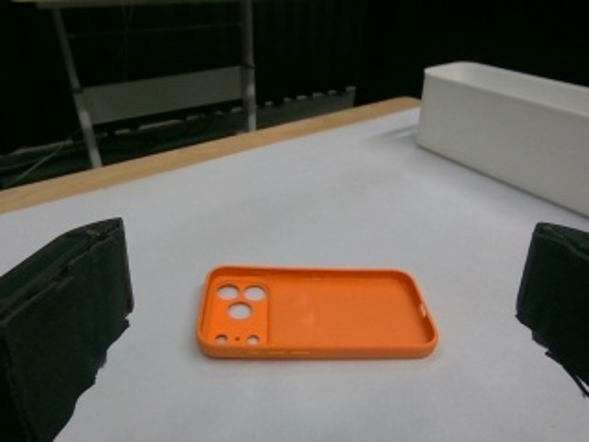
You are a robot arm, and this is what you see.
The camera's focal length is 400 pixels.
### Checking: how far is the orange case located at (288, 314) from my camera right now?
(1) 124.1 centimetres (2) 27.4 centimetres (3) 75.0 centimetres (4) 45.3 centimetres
2

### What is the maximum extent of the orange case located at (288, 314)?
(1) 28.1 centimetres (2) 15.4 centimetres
2

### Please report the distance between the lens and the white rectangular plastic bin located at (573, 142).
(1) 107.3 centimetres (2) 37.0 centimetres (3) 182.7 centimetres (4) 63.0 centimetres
2

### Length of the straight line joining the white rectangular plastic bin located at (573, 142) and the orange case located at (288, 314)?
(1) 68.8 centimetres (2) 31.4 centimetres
2

